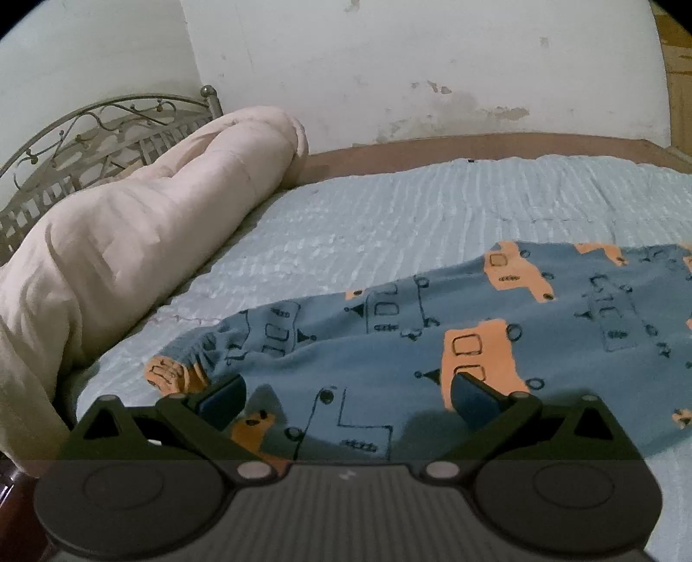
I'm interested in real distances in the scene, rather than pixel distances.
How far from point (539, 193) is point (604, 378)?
32.5cm

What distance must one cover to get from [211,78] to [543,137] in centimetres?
166.5

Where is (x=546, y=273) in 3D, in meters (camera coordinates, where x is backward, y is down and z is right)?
(-0.207, -0.017, 0.149)

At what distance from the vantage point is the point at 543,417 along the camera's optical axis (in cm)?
8.1

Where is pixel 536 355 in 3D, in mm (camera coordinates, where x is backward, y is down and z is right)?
(-150, 31, 102)

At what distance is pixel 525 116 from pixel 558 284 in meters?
1.24

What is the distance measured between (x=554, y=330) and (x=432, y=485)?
151mm

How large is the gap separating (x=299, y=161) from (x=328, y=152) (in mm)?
634

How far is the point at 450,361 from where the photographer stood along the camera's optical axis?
0.530ft

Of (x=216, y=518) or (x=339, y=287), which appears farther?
(x=339, y=287)

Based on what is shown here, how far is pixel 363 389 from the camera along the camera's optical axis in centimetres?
15.1

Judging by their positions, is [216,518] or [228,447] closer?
[216,518]

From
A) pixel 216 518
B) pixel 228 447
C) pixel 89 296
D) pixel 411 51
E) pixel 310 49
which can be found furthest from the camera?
pixel 310 49

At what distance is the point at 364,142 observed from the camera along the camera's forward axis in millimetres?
1359

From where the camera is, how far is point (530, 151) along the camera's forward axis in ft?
2.56

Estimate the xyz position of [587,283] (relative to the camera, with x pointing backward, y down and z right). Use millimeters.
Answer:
(-184, -10, 172)

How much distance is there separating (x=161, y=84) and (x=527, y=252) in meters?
1.73

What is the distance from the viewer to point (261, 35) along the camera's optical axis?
1138 millimetres

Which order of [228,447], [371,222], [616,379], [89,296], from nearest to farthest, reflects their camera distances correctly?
[228,447] → [616,379] → [89,296] → [371,222]

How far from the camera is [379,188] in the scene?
51.6cm

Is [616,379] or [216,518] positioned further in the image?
[616,379]

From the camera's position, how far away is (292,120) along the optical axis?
787 millimetres

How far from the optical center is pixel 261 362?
181 millimetres
